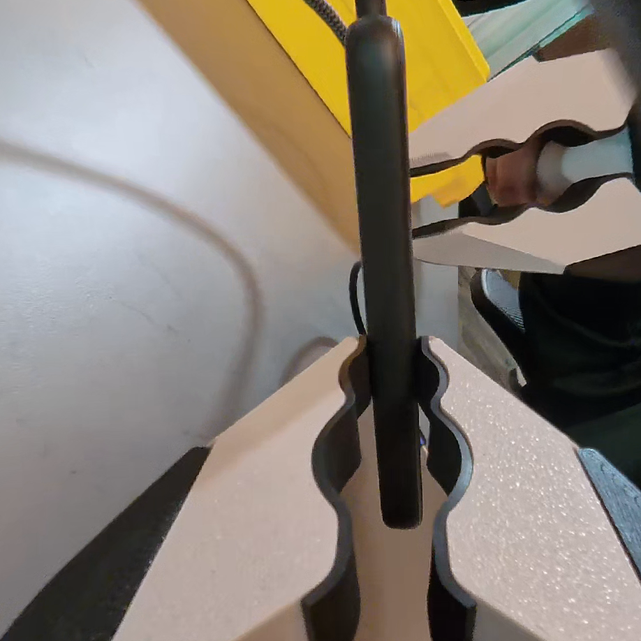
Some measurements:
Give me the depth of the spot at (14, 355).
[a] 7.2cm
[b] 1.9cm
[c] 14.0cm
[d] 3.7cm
c
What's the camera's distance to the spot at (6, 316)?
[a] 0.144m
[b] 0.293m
a
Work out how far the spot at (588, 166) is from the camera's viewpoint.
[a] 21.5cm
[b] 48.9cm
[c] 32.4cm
a
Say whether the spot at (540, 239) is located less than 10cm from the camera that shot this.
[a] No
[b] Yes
a
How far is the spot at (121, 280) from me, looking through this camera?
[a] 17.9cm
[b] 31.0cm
a
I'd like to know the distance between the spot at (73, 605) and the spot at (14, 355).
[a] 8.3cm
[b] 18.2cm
a
